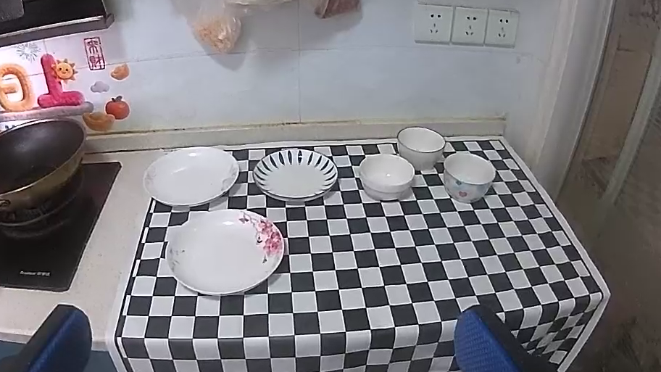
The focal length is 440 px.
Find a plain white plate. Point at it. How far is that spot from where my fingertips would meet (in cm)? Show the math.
Where the fingertips would meet: pixel (266, 293), depth ≈ 13.1 cm
Plain white plate: pixel (192, 175), depth ≈ 98.8 cm
Ahead = object depth − fingertip depth = 98.8 − 13.1 = 85.7 cm
Right of the fingertips ≈ -16.9 cm
Down from the fingertips ≈ -3.9 cm
Distance = √(ahead² + right² + down²) = √(85.7² + (-16.9)² + (-3.9)²) = 87.4 cm
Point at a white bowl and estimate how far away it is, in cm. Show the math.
Position in the image: (385, 175)
Opposite edges: (357, 176), (414, 176)
Span in the image = 414 − 357 = 57 px
True span ≈ 12.0 cm
Distance from the camera = focal length × true span ÷ span in the image = 440 × 12.0 ÷ 57 = 92.6 cm
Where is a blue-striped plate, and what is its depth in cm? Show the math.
Position in the image: (295, 175)
Opposite edges: (253, 176), (337, 176)
Span in the image = 337 − 253 = 84 px
True span ≈ 18.3 cm
Distance from the camera = focal length × true span ÷ span in the image = 440 × 18.3 ÷ 84 = 95.9 cm
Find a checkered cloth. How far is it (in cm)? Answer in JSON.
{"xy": [384, 286], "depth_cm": 71.3}
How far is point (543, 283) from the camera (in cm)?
67.7
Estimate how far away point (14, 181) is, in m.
0.880
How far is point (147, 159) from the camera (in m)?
1.059
